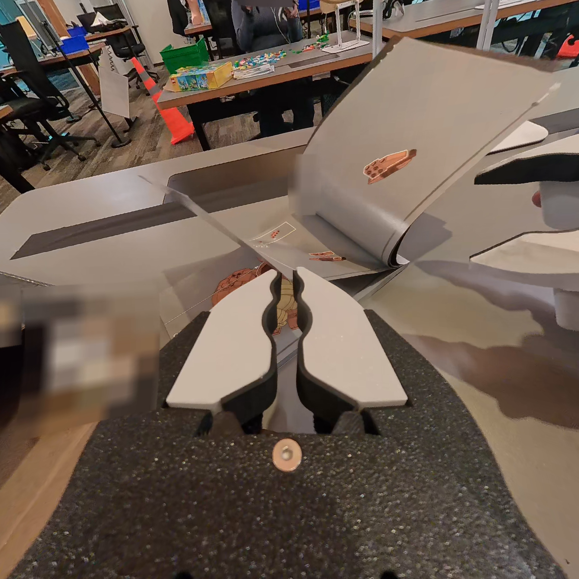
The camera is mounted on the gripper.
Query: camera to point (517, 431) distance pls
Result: About 133 mm from the camera.
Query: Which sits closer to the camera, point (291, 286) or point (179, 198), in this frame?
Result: The nearer one is point (291, 286).
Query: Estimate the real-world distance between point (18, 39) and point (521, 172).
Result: That's roughly 4233 mm.
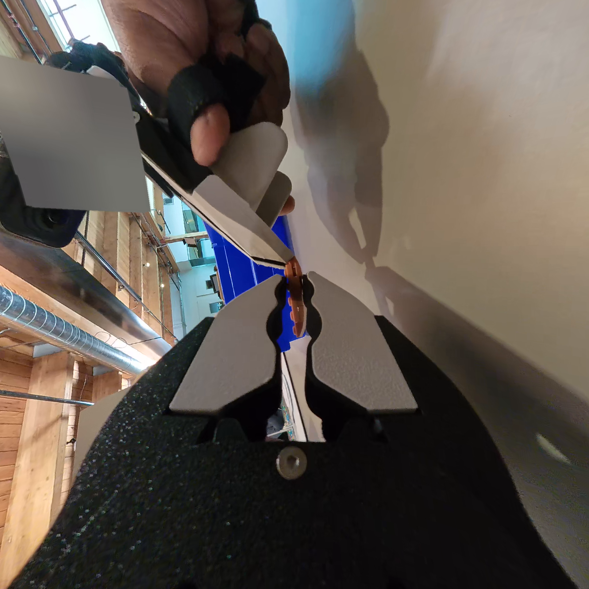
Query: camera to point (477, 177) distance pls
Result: About 74 mm from the camera.
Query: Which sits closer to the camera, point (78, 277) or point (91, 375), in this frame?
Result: The nearer one is point (78, 277).
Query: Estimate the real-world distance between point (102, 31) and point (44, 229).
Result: That's roughly 7164 mm.
